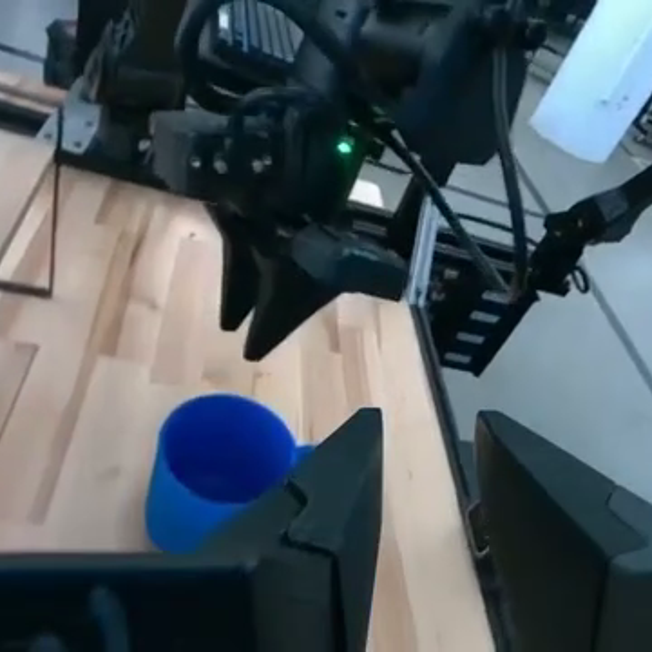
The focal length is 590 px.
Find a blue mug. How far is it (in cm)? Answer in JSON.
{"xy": [230, 451], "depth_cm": 41.4}
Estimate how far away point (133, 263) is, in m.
0.59
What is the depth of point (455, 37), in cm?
24.0
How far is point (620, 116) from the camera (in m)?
3.49
